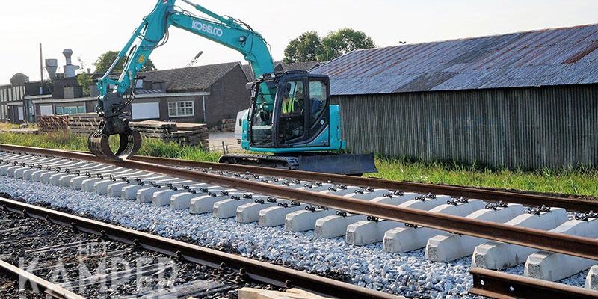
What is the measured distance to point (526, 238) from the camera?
6.35 m

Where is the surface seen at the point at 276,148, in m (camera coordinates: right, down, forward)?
(-0.53, -0.03, 17.28)

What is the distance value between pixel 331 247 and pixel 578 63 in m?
14.1

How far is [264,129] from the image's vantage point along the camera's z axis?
57.7 ft

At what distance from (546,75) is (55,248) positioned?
14848mm

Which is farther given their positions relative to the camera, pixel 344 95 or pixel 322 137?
pixel 344 95

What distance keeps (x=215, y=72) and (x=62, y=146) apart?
3359cm

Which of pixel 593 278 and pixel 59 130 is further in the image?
pixel 59 130

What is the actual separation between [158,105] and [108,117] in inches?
1600

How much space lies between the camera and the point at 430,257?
7.18 metres

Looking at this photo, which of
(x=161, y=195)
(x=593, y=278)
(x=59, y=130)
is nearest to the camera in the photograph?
(x=593, y=278)

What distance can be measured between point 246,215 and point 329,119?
8.29 metres

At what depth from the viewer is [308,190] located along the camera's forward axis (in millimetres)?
11195

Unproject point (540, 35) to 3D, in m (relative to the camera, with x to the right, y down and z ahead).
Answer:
(8.28, -3.92, 24.75)

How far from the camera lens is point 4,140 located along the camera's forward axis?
34344 mm

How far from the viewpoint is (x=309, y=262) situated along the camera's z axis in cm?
763

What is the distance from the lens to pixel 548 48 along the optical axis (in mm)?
22562

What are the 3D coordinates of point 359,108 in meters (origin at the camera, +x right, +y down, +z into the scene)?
(2.08, -1.44, 24.94)

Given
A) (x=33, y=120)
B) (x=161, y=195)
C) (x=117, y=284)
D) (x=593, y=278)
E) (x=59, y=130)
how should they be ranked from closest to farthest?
(x=593, y=278)
(x=117, y=284)
(x=161, y=195)
(x=59, y=130)
(x=33, y=120)

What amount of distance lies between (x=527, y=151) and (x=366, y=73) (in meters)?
8.63

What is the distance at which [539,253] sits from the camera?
6457mm

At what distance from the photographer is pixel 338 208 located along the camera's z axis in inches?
348

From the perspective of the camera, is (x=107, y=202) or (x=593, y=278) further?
(x=107, y=202)
